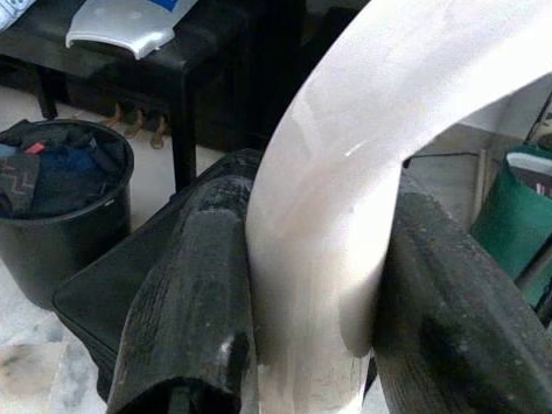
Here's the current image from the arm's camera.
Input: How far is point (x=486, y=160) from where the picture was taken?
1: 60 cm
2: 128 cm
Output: 2: 128 cm
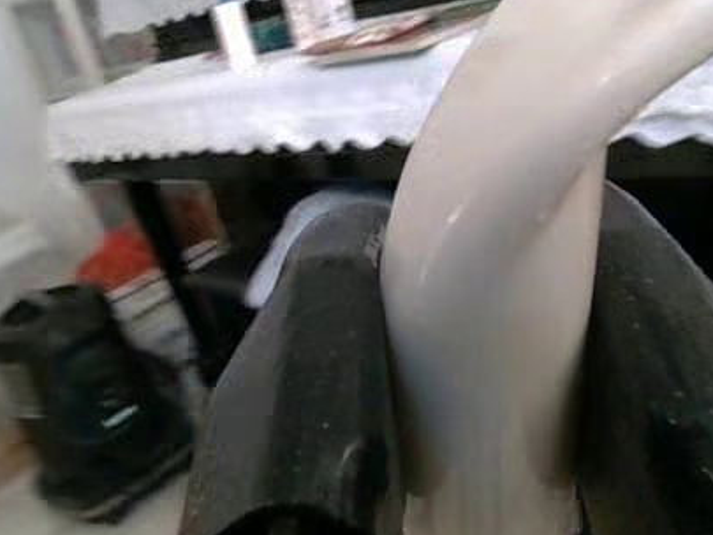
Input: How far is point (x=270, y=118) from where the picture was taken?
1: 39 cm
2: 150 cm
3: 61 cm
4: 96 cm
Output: 4: 96 cm
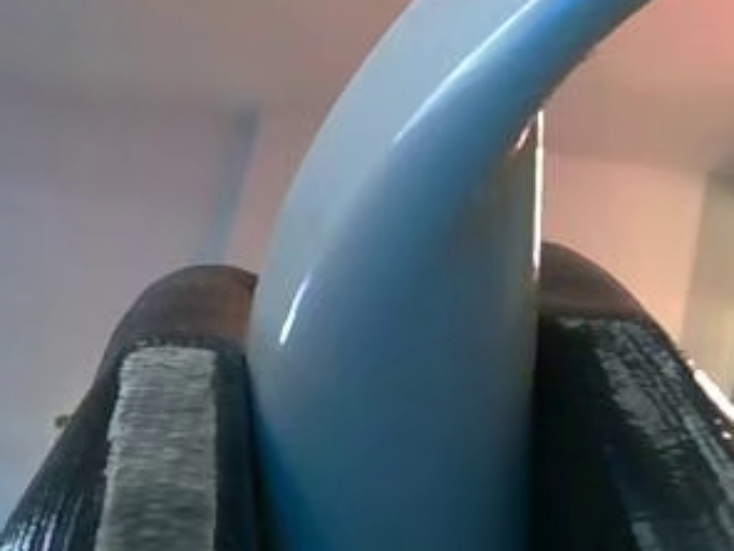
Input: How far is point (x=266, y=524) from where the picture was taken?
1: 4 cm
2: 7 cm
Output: 2: 7 cm
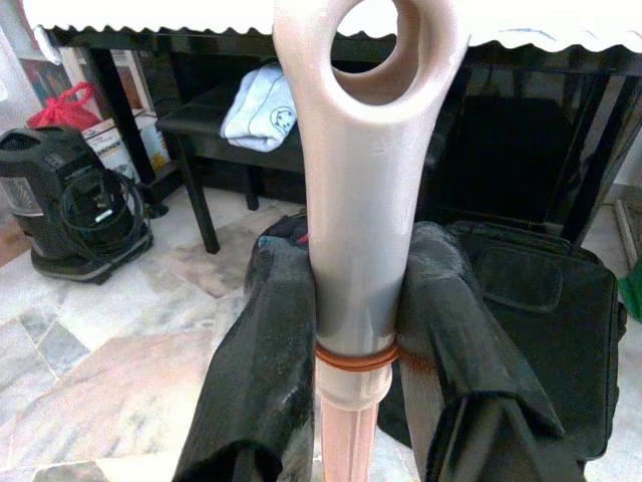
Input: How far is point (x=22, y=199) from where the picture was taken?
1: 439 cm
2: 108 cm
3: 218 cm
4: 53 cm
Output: 2: 108 cm
